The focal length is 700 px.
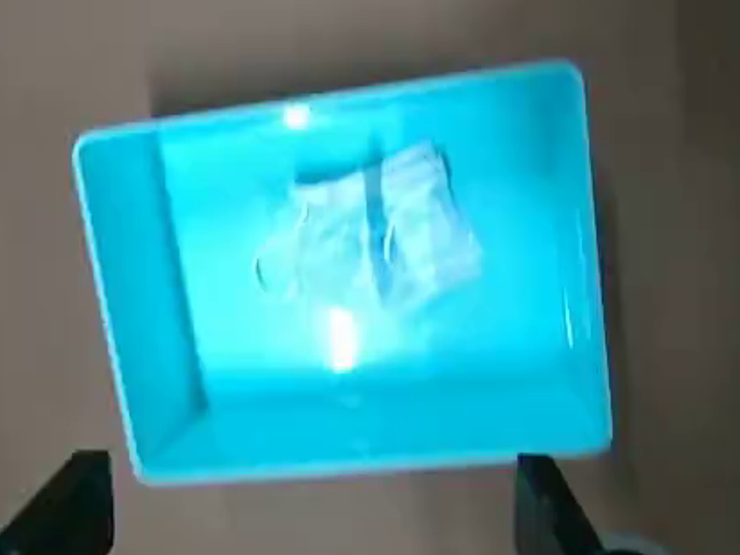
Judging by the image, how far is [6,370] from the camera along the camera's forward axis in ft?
1.894

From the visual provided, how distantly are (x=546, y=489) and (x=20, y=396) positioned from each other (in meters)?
0.563

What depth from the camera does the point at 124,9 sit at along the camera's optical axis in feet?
1.661

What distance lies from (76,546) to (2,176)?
0.498 m

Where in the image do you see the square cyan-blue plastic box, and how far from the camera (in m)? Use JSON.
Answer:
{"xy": [137, 336], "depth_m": 0.489}

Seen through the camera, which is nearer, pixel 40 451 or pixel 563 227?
pixel 563 227

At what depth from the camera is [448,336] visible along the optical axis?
1.743ft

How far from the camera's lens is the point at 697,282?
19.97 inches

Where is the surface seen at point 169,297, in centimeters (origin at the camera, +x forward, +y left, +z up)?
(53.1, 15.3, -1.5)

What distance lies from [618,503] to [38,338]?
480 millimetres

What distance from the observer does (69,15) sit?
51.1cm

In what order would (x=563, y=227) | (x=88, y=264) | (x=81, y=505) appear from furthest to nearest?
(x=88, y=264) > (x=563, y=227) > (x=81, y=505)

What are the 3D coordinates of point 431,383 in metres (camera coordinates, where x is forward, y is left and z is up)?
(0.535, -0.047, -0.080)

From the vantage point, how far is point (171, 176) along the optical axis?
1.739ft

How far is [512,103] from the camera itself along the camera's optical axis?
487 millimetres

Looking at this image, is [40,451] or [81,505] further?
[40,451]

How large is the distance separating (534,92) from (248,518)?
40.4 cm

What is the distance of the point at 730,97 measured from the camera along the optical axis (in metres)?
0.478
